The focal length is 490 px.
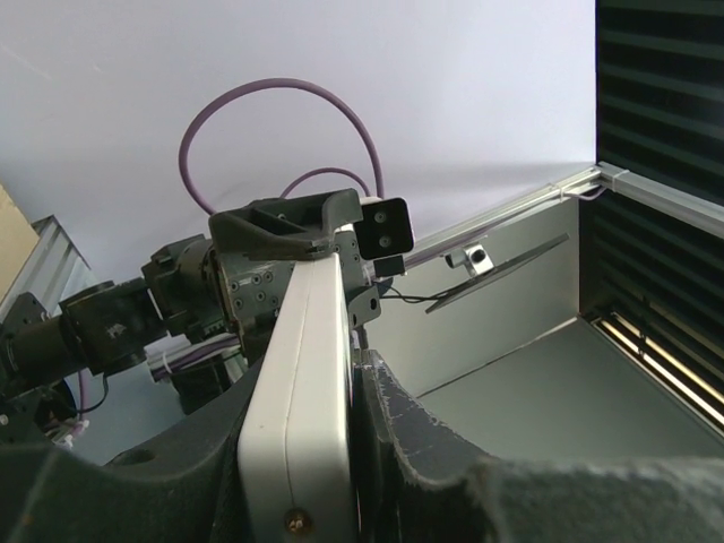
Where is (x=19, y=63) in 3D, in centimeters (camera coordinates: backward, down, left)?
(-60.0, -26.3, 43.5)

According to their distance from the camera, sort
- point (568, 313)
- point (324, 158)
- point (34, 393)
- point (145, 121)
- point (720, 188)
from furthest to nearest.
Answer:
1. point (568, 313)
2. point (720, 188)
3. point (324, 158)
4. point (145, 121)
5. point (34, 393)

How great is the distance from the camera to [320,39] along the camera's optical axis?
69.8 centimetres

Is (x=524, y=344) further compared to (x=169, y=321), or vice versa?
(x=524, y=344)

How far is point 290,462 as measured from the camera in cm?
7.9

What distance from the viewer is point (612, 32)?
2.383 metres

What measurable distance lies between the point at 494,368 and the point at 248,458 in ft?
12.669

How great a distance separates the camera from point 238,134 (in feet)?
2.378

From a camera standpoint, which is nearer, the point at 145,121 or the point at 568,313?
the point at 145,121

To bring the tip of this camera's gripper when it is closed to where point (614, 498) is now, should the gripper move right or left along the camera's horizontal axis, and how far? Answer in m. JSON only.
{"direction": "right", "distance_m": 0.029}

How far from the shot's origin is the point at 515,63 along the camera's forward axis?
2.654 ft

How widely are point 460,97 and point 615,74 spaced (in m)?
2.128

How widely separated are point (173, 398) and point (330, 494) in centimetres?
91.3

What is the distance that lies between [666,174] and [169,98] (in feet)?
8.403

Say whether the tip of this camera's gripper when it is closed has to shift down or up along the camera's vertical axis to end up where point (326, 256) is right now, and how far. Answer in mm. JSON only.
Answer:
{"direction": "up", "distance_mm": 32}

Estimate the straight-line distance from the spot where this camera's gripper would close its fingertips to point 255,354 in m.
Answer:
0.129

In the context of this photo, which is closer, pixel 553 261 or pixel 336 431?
pixel 336 431

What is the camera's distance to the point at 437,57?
765 mm

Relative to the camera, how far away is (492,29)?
77.0 cm

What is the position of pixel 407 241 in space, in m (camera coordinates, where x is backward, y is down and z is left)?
(-0.363, -0.022, -0.034)

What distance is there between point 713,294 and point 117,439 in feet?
10.093

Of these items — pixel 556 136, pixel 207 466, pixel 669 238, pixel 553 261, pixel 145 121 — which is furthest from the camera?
pixel 553 261

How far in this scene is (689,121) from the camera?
2.215 m

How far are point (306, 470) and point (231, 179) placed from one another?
0.725 metres

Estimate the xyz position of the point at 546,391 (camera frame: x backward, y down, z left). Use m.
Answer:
(-3.498, 0.864, -1.322)

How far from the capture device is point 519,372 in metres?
3.655

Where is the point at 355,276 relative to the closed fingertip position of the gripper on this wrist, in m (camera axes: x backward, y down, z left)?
(-0.160, -0.022, -0.008)
